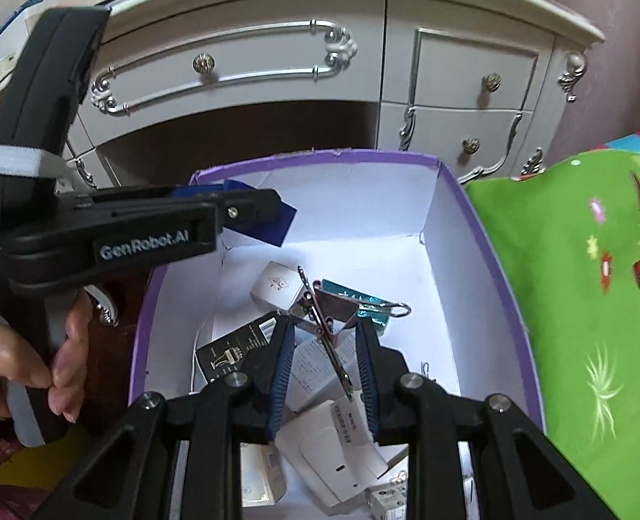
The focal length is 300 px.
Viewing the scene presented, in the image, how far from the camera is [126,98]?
30.8cm

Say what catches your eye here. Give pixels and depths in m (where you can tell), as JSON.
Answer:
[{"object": "silver box", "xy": [275, 284], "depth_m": 0.268}, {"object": "black box", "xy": [230, 356], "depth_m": 0.229}, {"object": "green patterned mat", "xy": [600, 308]}, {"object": "white ornate dresser", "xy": [273, 62], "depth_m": 0.309}, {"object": "pink binder clip", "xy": [335, 312], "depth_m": 0.138}, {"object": "blue box", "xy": [280, 226], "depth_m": 0.182}]

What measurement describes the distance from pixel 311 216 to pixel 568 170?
10.50 inches

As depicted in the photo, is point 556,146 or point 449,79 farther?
point 556,146

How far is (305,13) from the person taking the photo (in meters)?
0.252

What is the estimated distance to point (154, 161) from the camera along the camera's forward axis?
0.523 meters

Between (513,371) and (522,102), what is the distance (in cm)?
40.8

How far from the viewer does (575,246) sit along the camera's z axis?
156 millimetres

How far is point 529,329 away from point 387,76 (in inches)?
12.69

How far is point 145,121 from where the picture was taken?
348 mm

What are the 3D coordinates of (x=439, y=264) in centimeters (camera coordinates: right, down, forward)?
(12.4, 0.5, 29.2)

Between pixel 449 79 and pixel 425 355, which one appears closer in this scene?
pixel 425 355

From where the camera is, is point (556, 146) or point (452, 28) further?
point (556, 146)

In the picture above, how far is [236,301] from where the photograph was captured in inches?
12.13

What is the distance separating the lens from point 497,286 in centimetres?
18.0

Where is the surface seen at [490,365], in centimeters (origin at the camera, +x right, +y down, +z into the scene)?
(12.7, 8.0, 18.6)

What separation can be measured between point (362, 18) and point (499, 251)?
0.951 feet

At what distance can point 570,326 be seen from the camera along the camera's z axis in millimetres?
139
